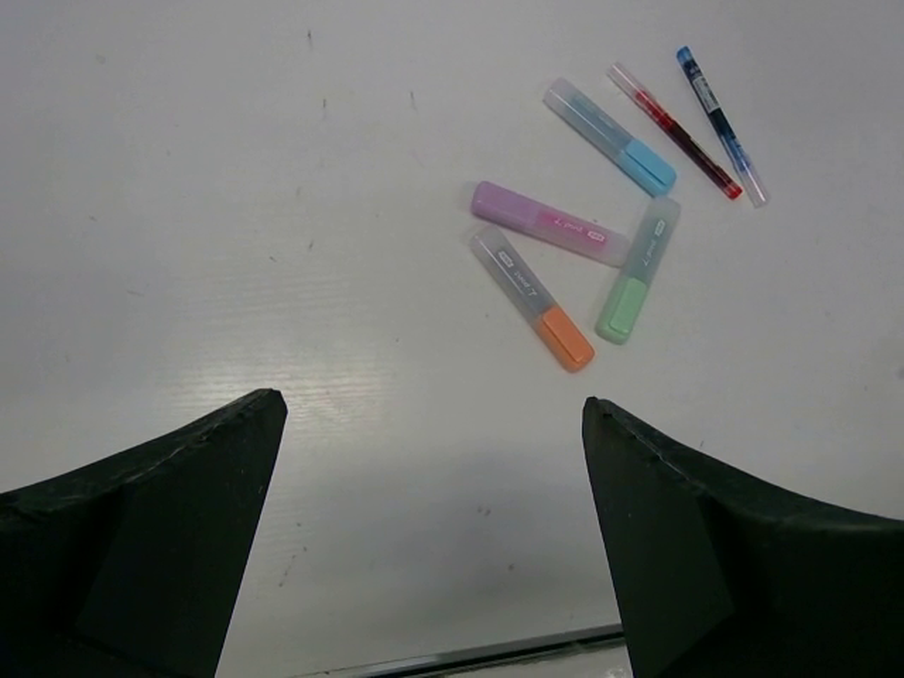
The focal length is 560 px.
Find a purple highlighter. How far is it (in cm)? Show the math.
Position in the image: (500, 205)
Edges: (473, 195), (627, 255)
Span in pixels = sqrt((627 - 473)^2 + (255 - 195)^2) = 165 px
Actual span: about 11.9 cm
Distance = focal length * actual span / span in pixels = 560 * 11.9 / 165 = 40.4 cm
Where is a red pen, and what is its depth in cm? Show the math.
Position in the image: (623, 78)
Edges: (612, 67), (739, 195)
Span in pixels = sqrt((739 - 612)^2 + (195 - 67)^2) = 180 px
Actual span: about 14.1 cm
Distance = focal length * actual span / span in pixels = 560 * 14.1 / 180 = 43.9 cm
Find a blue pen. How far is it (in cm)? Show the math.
Position in the image: (742, 163)
Edges: (681, 48), (763, 204)
Span in pixels = sqrt((763 - 681)^2 + (204 - 48)^2) = 176 px
Actual span: about 14.2 cm
Distance = focal length * actual span / span in pixels = 560 * 14.2 / 176 = 45.2 cm
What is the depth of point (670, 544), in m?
0.091
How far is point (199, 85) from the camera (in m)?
0.381
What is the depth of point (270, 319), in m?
0.362
